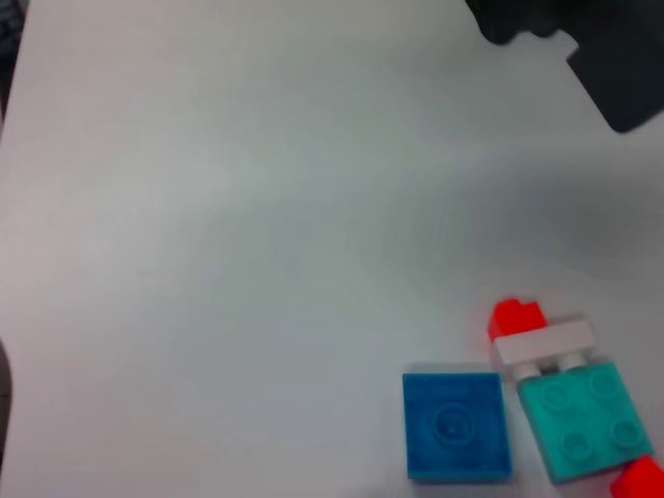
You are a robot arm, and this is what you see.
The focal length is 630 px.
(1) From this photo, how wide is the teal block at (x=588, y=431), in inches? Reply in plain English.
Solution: That'd be about 1.3 inches.
